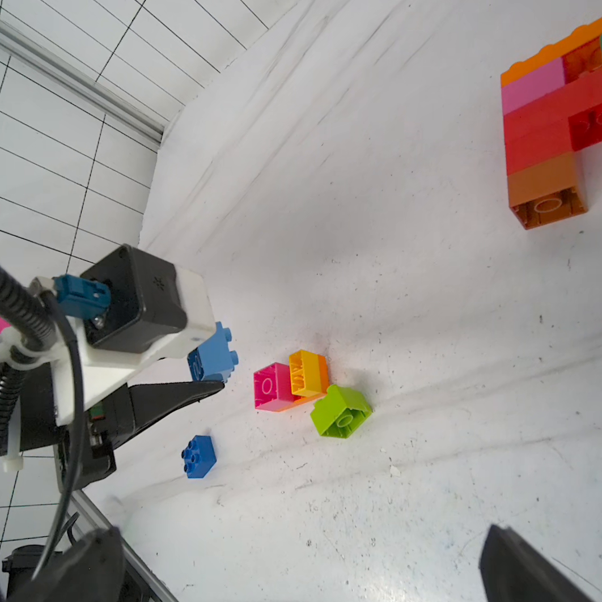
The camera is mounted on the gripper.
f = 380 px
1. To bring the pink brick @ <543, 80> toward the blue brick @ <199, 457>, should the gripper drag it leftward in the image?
yes
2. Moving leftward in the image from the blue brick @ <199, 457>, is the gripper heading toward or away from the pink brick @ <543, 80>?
away from
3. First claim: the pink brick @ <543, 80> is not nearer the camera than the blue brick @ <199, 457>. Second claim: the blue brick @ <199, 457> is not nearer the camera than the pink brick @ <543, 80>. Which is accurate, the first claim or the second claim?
the second claim
